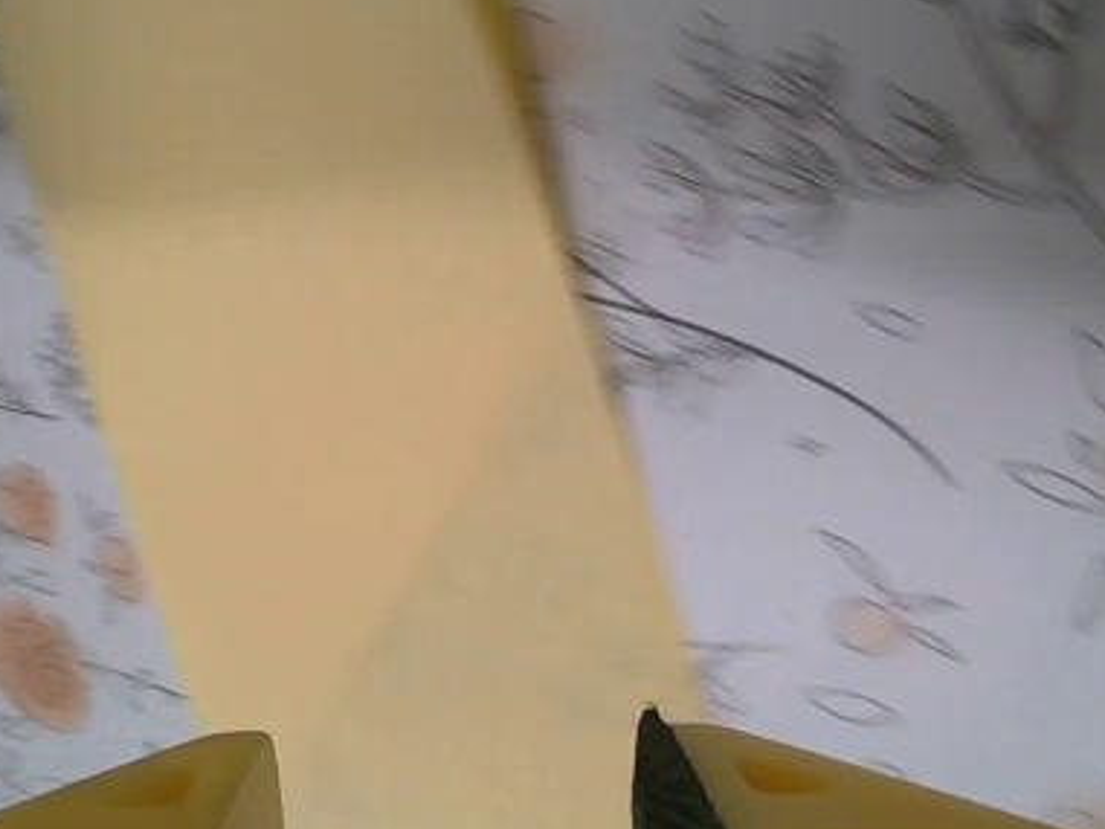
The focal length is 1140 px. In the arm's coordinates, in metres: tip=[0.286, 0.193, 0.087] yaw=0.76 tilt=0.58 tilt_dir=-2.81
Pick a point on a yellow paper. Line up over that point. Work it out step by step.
Yellow paper: pixel (381, 479)
Going straight down, the gripper lands at: (732, 505)
Error right in the image ≈ -0.057 m
Error up in the image ≈ -0.005 m (as if seen from straight overhead; perspective puts the point's pixel above the landing spot)
Image right, in the arm's axes = (cos(yaw), sin(yaw)) = (cos(0.76), sin(0.76)) = (0.725, 0.689)
Image up, in the arm's axes = (-sin(yaw), cos(yaw)) = (-0.689, 0.725)
Move = error right × image right + error up × image up = -0.057 × (0.725, 0.689) + (-0.005) × (-0.689, 0.725) = (-0.038, -0.043) m
Target = tip + move = (0.286, 0.193) + (-0.038, -0.043) = (0.248, 0.150) m
Length of the move = √((-0.038)² + (-0.043)²) = 0.057 m
Lined up before the move (within 0.02 m)? 0.057 ≥ 0.02, so no
